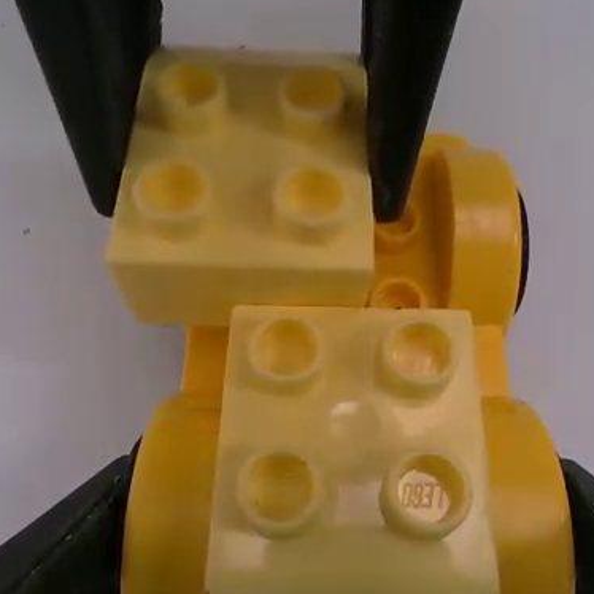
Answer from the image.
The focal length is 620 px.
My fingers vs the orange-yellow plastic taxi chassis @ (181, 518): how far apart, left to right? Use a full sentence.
With respect to the gripper tips, the lateral displacement of the orange-yellow plastic taxi chassis @ (181, 518) is 0.8 in to the left.
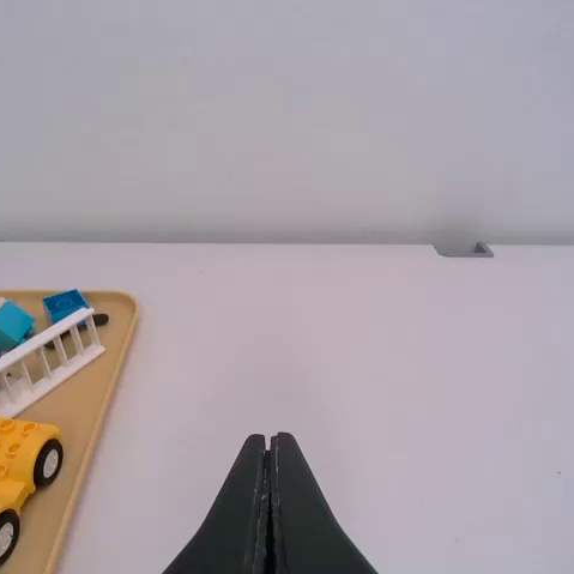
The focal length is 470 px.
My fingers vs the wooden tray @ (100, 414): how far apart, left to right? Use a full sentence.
With respect to the gripper tips, the lateral displacement of the wooden tray @ (100, 414) is 4.6 in to the left.
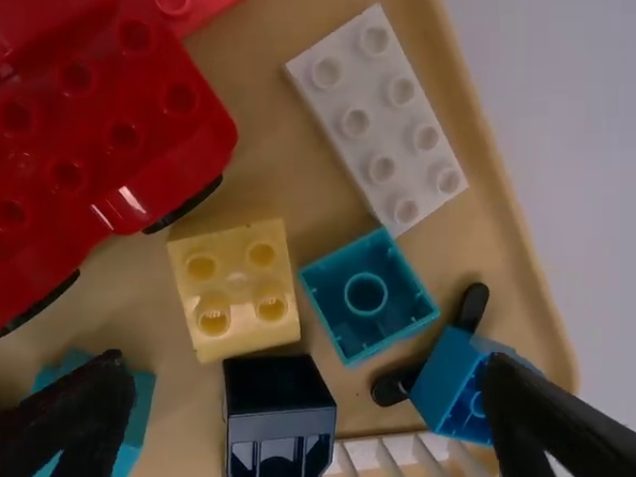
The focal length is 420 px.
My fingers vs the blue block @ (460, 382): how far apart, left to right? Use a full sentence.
With respect to the gripper tips, the lateral displacement of the blue block @ (460, 382) is 2.1 in to the right.
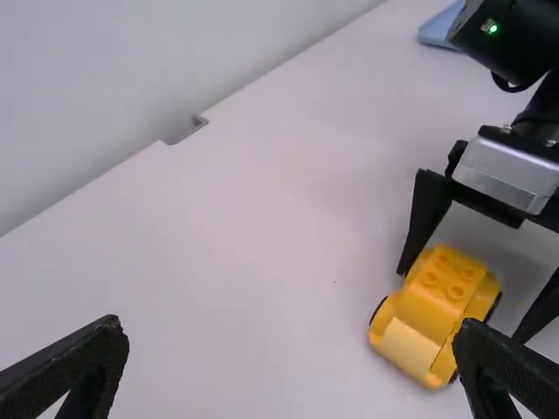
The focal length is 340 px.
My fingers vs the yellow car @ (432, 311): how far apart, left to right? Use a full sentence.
With respect to the gripper tips, the lateral displacement of the yellow car @ (432, 311) is 3.5 in to the right.
